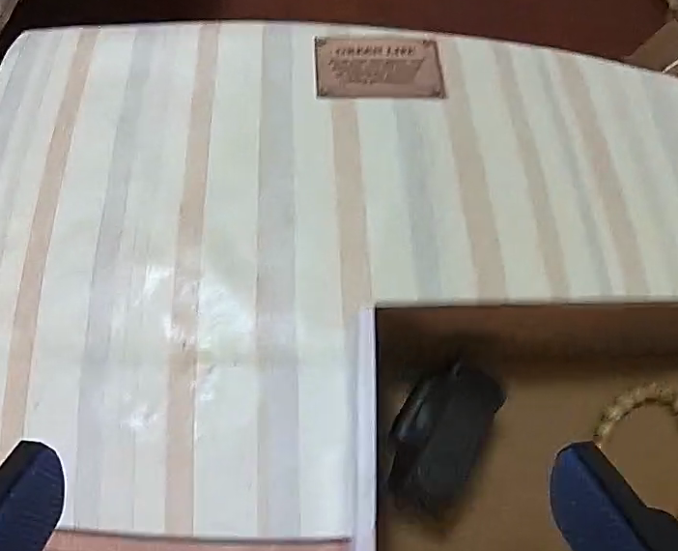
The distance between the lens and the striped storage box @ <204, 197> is 29 cm.
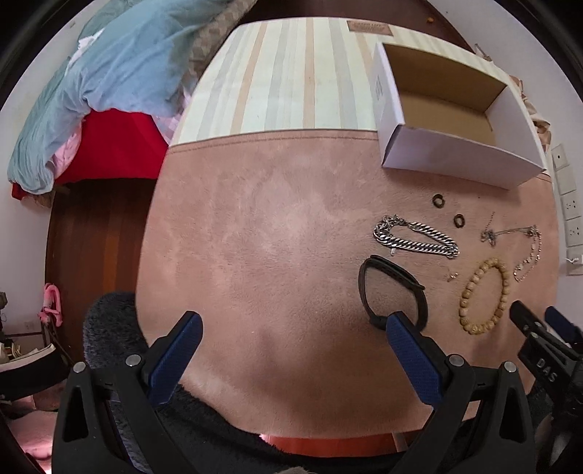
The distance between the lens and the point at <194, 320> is 10 cm.
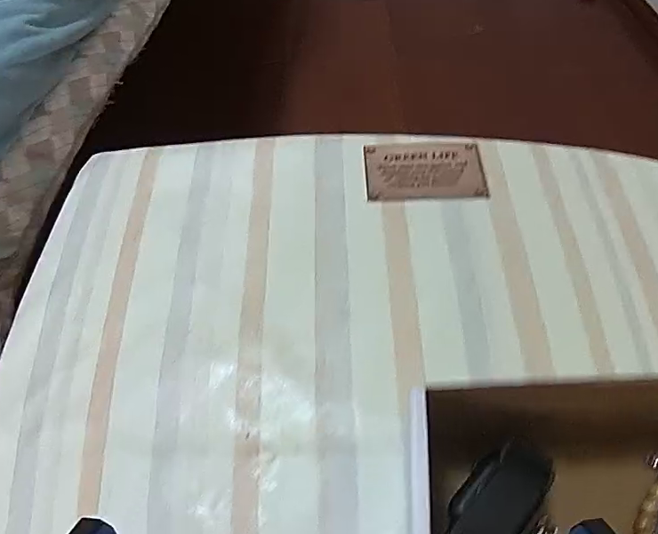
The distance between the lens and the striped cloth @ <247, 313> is 29 cm.
